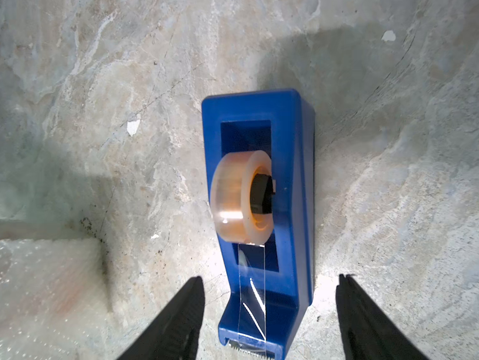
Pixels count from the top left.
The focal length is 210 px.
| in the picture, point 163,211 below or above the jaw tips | above |
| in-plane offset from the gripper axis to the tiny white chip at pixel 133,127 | 14 cm to the left / 2 cm up |
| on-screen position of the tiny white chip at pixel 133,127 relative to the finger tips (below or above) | above |
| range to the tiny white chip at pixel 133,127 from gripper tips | 21 cm |
